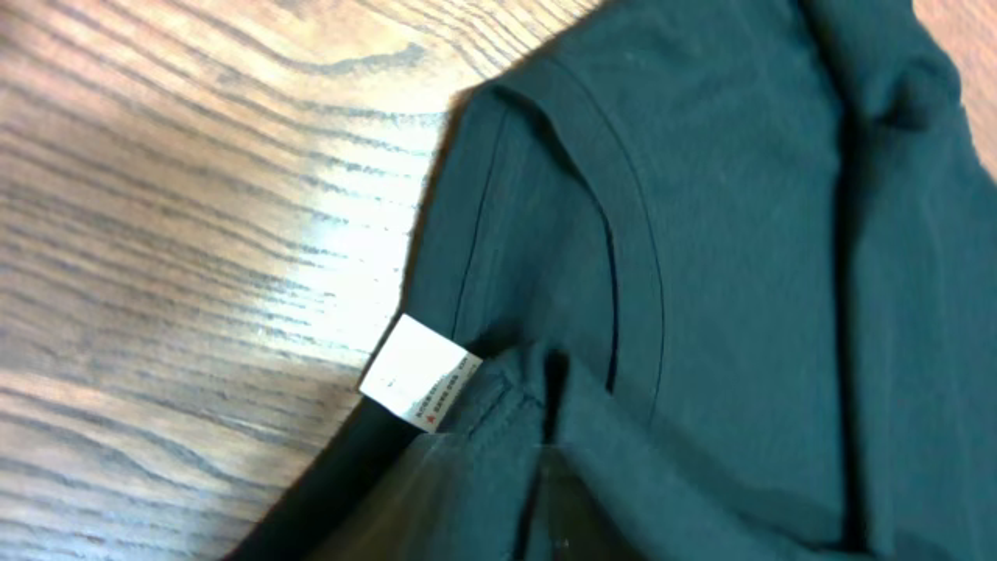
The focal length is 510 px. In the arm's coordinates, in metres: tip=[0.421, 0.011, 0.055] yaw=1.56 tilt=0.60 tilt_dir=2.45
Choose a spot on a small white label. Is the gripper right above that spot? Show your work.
Small white label: at (421, 371)
Spot straight below the gripper: (416, 395)
Gap right in the picture: about 0.001 m
Gap up in the picture: about 0.006 m
Picture right, in the arm's axes = (cos(yaw), sin(yaw)) = (cos(1.56), sin(1.56)) = (0.011, 1.000)
Picture up, in the arm's axes = (-sin(yaw), cos(yaw)) = (-1.000, 0.011)
Move = gap right * picture right + gap up * picture up = 0.001 * (0.011, 1.000) + 0.006 * (-1.000, 0.011) = (-0.006, 0.001) m
New position = tip + move = (0.421, 0.011) + (-0.006, 0.001) = (0.415, 0.012) m
Distance to move = sqrt((-0.006)^2 + 0.001^2) = 0.006 m
Lined up (within 0.02 m)? 0.006 < 0.02, so yes
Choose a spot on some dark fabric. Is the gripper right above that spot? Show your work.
Dark fabric: at (711, 218)
Spot straight below the gripper: (416, 395)
Gap right in the picture: about 0.114 m
Gap up in the picture: about 0.058 m
Picture right, in the arm's axes = (cos(yaw), sin(yaw)) = (cos(1.56), sin(1.56)) = (0.011, 1.000)
Picture up, in the arm's axes = (-sin(yaw), cos(yaw)) = (-1.000, 0.011)
Move = gap right * picture right + gap up * picture up = 0.114 * (0.011, 1.000) + 0.058 * (-1.000, 0.011) = (-0.057, 0.115) m
New position = tip + move = (0.421, 0.011) + (-0.057, 0.115) = (0.364, 0.126) m
Distance to move = sqrt((-0.057)^2 + 0.115^2) = 0.128 m
Lined up (within 0.02 m)? 0.128 >= 0.02, so no
